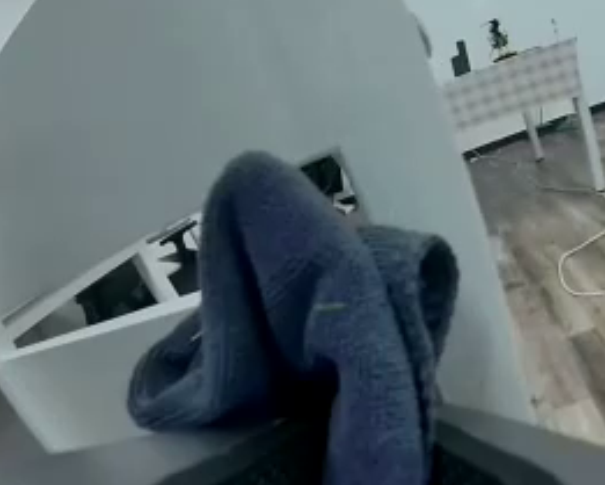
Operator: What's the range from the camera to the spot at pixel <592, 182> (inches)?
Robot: 54.8
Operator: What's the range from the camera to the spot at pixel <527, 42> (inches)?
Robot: 92.6
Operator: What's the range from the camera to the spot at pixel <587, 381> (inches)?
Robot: 24.6
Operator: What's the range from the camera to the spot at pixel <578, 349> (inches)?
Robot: 28.2
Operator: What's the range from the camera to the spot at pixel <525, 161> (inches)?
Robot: 83.6
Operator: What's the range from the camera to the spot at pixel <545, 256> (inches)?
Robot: 44.0
